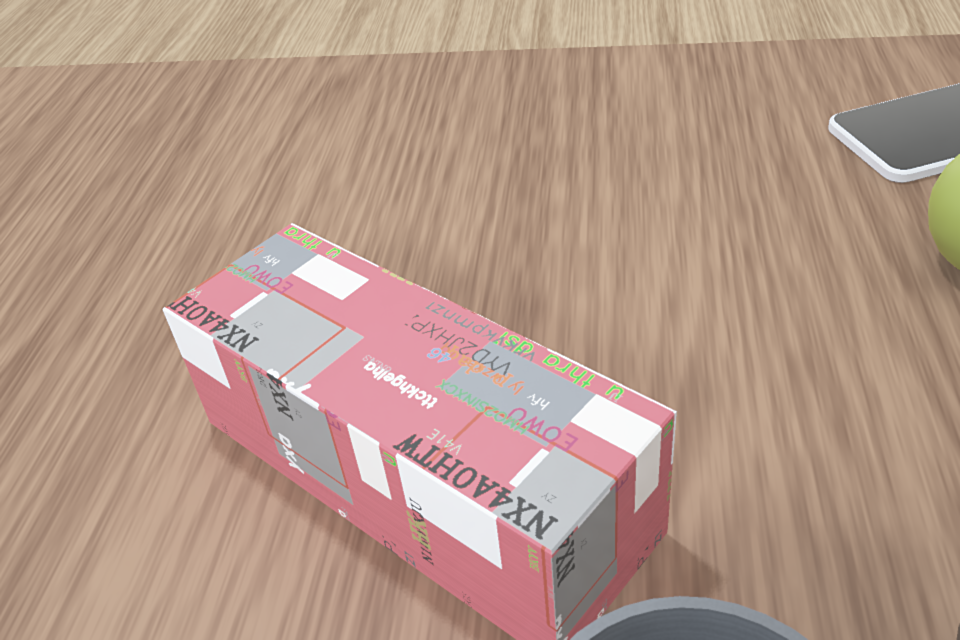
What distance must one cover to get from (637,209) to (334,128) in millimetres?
219

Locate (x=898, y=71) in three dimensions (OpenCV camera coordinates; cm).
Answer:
(27.3, -16.2, 60.9)

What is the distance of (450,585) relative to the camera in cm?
34.4

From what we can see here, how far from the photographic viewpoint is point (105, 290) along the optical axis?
0.508 metres

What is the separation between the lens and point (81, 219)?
56.3 centimetres

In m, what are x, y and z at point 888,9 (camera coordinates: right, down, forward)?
(0.957, -0.728, 2.186)

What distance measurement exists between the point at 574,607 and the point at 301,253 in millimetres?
187

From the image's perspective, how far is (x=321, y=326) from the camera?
1.188 feet

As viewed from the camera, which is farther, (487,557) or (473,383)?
(473,383)

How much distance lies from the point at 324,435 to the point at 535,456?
0.276 ft

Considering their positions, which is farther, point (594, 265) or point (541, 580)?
point (594, 265)

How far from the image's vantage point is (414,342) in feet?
1.150

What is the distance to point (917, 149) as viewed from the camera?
0.525m

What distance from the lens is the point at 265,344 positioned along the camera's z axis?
357 mm

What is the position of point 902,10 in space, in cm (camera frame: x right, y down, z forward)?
(98.5, -72.2, 217.6)

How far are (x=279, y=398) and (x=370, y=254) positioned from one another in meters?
0.174

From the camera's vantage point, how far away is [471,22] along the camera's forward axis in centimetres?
233.6

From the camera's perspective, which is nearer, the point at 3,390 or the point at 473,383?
the point at 473,383

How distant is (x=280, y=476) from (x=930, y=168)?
0.383 metres

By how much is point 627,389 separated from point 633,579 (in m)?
0.077

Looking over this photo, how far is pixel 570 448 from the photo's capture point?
30.6 cm

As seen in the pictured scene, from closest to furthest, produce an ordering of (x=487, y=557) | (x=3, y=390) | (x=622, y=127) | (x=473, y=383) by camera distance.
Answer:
1. (x=487, y=557)
2. (x=473, y=383)
3. (x=3, y=390)
4. (x=622, y=127)

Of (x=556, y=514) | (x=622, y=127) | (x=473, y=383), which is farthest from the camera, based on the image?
(x=622, y=127)
